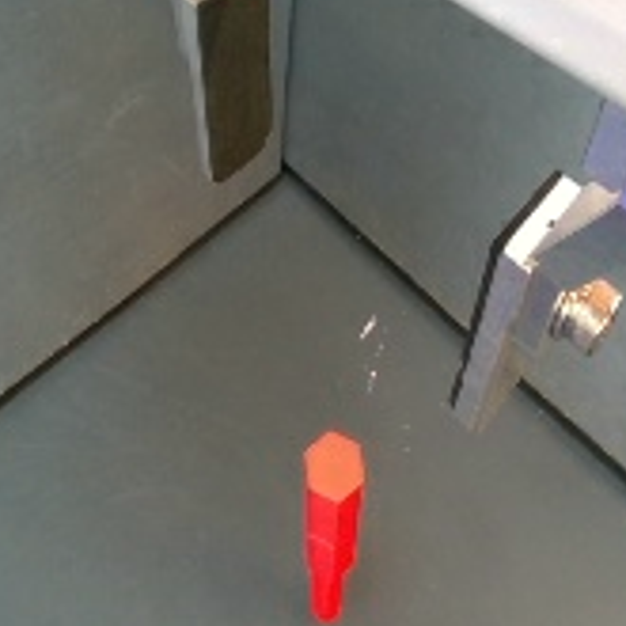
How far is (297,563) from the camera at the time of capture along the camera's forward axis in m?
0.298

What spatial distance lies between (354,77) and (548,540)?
0.247 meters

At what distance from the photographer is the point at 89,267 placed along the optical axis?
36.7 centimetres

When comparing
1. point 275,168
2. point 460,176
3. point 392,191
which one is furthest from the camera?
point 275,168

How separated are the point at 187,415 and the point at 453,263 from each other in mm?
178

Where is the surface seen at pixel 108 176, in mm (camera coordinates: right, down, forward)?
(-128, -63, 374)

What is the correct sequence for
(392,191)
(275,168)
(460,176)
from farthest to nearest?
(275,168) → (392,191) → (460,176)

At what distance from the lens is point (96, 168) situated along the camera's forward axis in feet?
1.212

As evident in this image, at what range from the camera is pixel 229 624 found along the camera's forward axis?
281mm

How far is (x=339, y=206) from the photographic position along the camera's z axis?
42.5 cm

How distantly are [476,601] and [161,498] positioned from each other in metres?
0.168

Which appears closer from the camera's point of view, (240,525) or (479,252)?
(240,525)

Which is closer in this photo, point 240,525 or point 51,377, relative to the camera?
point 240,525

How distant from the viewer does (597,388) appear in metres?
0.329

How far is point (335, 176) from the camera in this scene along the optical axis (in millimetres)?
425

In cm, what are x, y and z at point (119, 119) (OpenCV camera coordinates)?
(-12.1, -9.0, 37.7)

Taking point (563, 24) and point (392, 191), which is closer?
point (563, 24)

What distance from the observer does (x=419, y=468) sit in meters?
0.327

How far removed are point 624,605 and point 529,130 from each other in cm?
19.8

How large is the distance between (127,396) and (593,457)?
0.886ft

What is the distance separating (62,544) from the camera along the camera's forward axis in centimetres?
29.9

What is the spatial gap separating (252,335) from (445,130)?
0.152 metres

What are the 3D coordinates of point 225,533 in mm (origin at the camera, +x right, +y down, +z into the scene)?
(-46, 87, 305)
